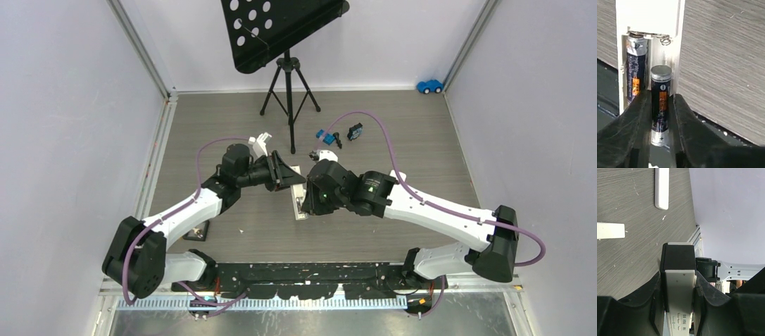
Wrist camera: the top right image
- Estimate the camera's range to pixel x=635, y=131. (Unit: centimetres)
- 9.2cm
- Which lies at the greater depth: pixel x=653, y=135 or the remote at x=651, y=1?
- pixel x=653, y=135
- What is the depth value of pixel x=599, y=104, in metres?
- 0.400m
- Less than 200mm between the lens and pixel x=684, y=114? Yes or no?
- yes
